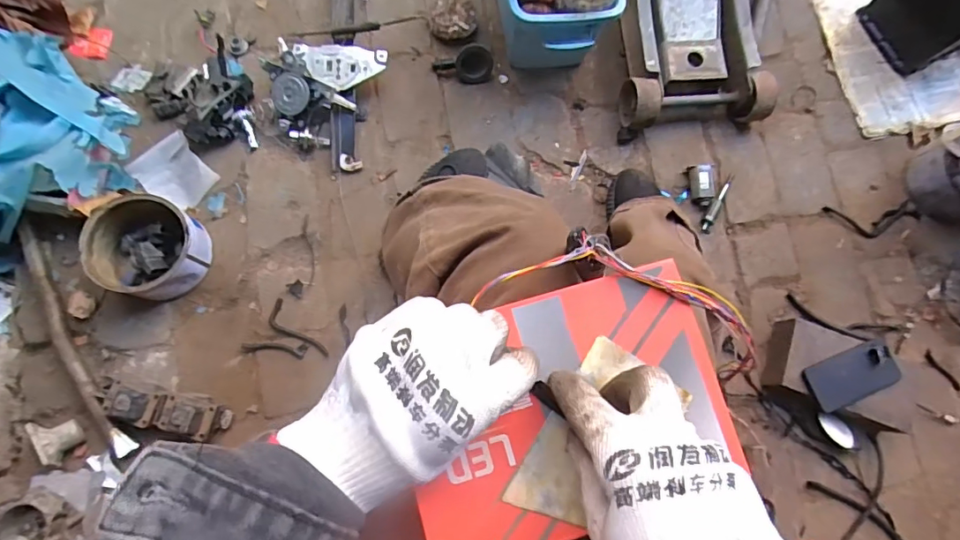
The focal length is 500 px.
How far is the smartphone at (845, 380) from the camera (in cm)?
81.3
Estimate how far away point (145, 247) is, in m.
0.755
